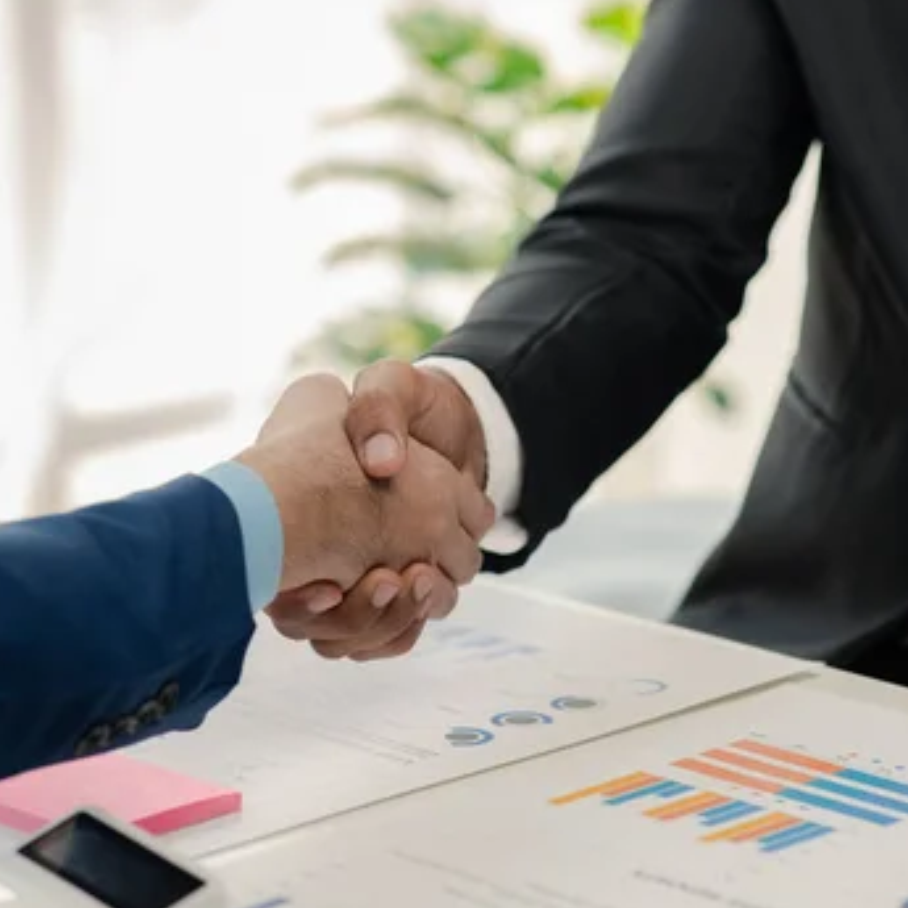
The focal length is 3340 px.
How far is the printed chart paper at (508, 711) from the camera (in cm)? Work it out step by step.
Opposite edges: (162, 841), (779, 656)
Actual span ≈ 32.9 cm
Apparent span = √((779 - 162)² + (841 - 656)²) = 644 px
Depth = focal length · actual span / apparent span = 3340 · 32.9 / 644 = 170.6 cm
